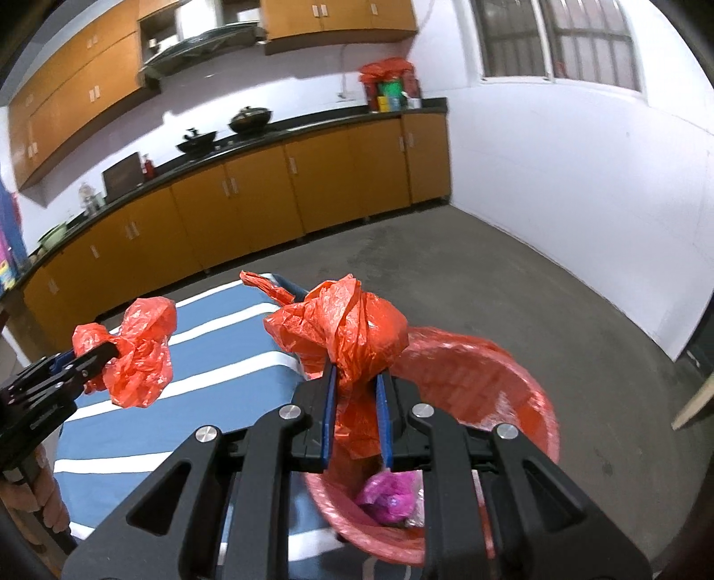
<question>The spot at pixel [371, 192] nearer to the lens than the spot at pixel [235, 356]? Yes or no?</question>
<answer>No.</answer>
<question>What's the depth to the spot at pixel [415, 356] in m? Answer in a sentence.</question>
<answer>The camera is 0.33 meters from the spot at pixel [415, 356].</answer>
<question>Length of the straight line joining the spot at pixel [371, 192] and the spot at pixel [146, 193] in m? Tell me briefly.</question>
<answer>Estimated: 1.49 meters.</answer>
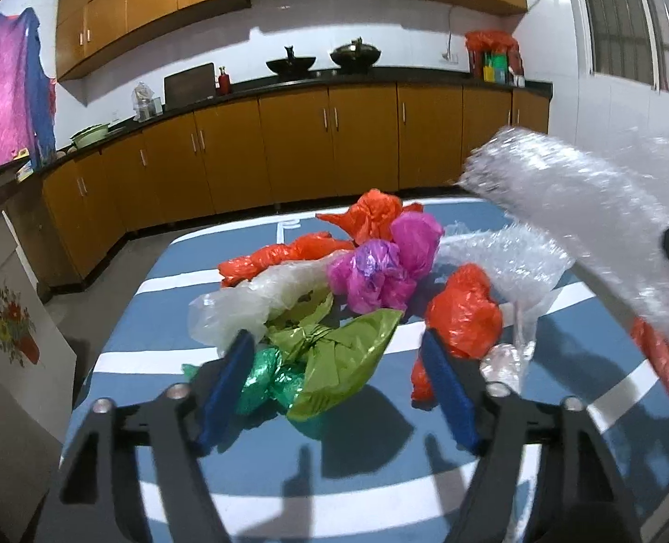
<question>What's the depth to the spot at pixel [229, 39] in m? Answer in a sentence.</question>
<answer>The camera is 1.40 meters from the spot at pixel [229, 39].</answer>
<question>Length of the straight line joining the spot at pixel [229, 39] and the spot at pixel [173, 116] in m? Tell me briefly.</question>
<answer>Estimated: 0.79 meters.</answer>
